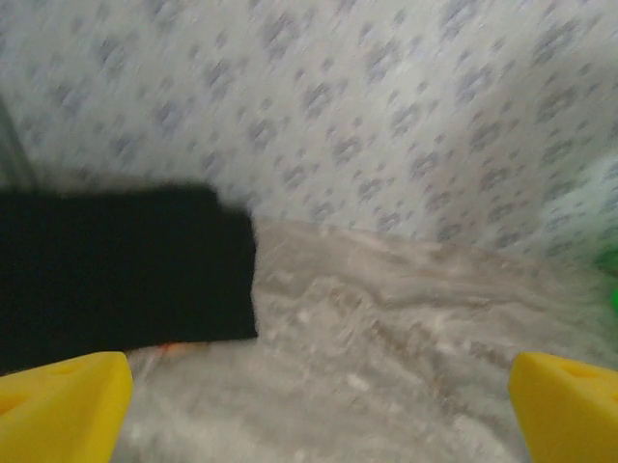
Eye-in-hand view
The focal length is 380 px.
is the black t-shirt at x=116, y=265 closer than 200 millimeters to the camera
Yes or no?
no
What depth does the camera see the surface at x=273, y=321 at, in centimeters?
About 51.3 centimeters from the camera.
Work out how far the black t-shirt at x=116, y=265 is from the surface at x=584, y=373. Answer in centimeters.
Just about 49.4 centimeters.
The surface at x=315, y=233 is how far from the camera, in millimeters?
Estimated at 627 millimeters.
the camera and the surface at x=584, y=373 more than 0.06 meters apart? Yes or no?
yes
